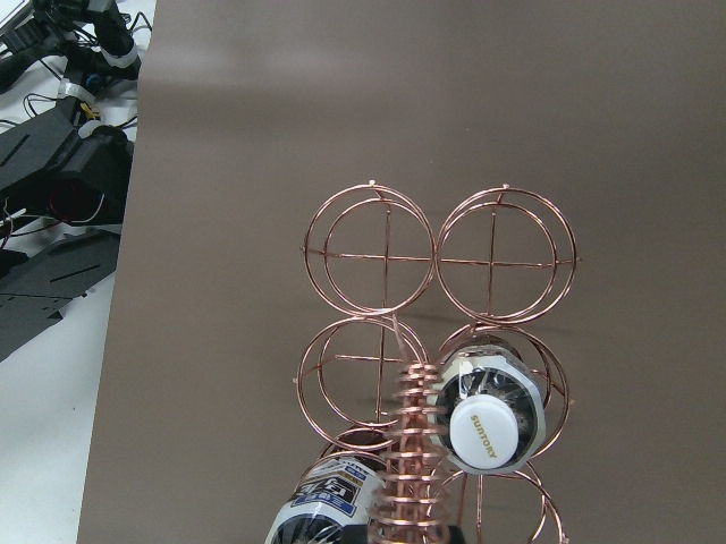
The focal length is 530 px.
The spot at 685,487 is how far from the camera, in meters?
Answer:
Approx. 0.476 meters
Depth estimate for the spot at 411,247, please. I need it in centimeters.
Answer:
Approx. 52.2 centimeters
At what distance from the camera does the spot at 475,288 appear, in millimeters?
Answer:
Approx. 512 millimeters
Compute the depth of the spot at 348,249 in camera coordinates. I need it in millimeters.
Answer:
Approx. 527 millimeters
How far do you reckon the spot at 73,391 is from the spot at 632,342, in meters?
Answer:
Approx. 0.623 meters
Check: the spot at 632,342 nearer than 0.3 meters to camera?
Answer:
No
